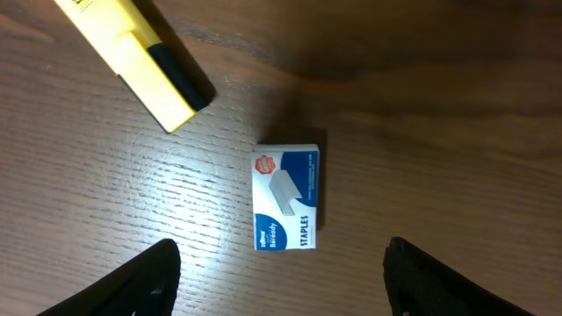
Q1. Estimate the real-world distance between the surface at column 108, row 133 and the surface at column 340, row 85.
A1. Straight line: 11.7 cm.

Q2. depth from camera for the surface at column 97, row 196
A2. Estimated at 15.3 cm.

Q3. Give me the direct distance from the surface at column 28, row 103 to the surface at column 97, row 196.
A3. roughly 5.6 cm

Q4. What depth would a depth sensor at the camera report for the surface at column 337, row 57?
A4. About 12.9 cm from the camera.

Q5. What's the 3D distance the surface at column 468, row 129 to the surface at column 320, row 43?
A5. My estimate is 8.2 cm.

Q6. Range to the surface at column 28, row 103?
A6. Roughly 14.0 cm from the viewpoint.

